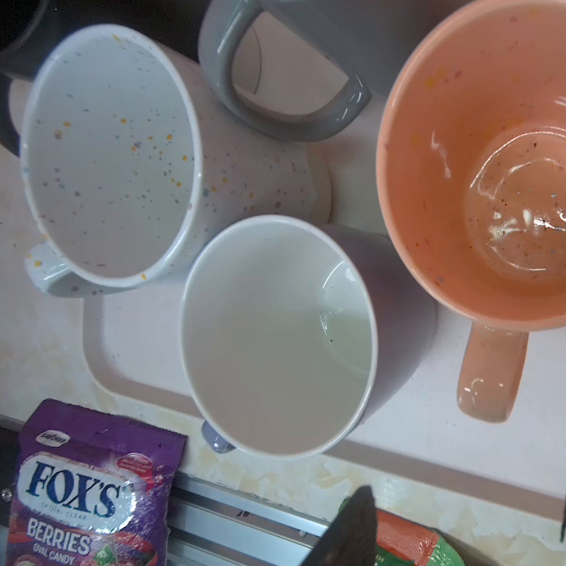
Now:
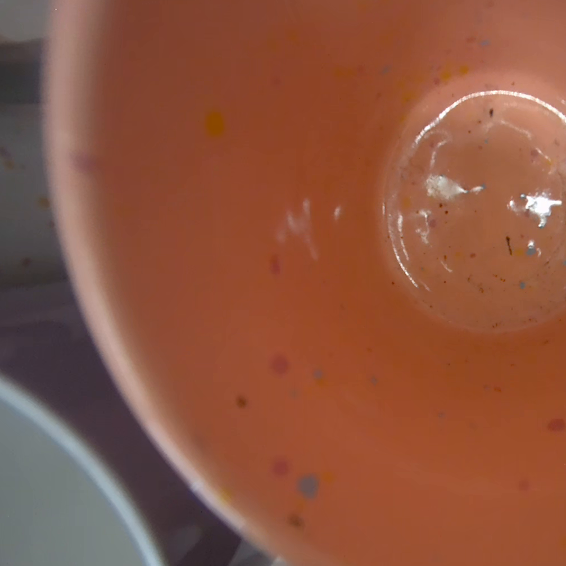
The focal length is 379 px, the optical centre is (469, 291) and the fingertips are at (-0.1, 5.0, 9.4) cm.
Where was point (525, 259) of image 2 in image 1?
[555, 234]
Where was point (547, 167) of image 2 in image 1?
out of view
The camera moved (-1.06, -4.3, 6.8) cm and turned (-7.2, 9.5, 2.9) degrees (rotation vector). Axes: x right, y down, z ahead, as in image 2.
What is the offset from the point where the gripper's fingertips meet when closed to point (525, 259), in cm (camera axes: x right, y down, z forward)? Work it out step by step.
Same point in image 1: (555, 234)
Lens distortion: small
With the camera's turn undone = (555, 234) rotated by (7.2, -9.5, -2.9) degrees = (488, 183)
Parallax in y = 183 − 259 = -76 px
Pixels from centre = 183 − 291 = -108 px
Depth = (focal length × move down − pixels from centre × move ahead) ÷ parallax = (379 × (-4.3) − (-108) × 6.8) ÷ (-76) = (-1629.7 − (-734.4)) ÷ (-76) = -895.3 ÷ (-76) = 11.8 cm
Right of the camera = (x − centre x) × depth ÷ focal length = (525 − 469) × 11.8 ÷ 379 = 1.7 cm
Down from the camera = (y − centre y) × depth ÷ focal length = (259 − 291) × 11.8 ÷ 379 = -1.0 cm
From the fingertips = (right, down, depth) − fingertips = (1.7, -1.0, 11.8) − (-0.1, 5.0, 9.4) = (1.8, -6.0, 2.4) cm
Would closing now pinch that exact spot? no
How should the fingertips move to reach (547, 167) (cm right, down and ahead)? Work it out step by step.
Same point in image 1: out of view, so can't triangulate
Estimated depth ≈ 11.2 cm
Right of the camera ≈ 2.3 cm
Down from the camera ≈ -3.4 cm
From the fingertips = (right, down, depth) − fingertips = (2.3, -3.4, 11.2) − (-0.1, 5.0, 9.4) = (2.4, -8.4, 1.8) cm
Would closing now pinch that exact spot? no
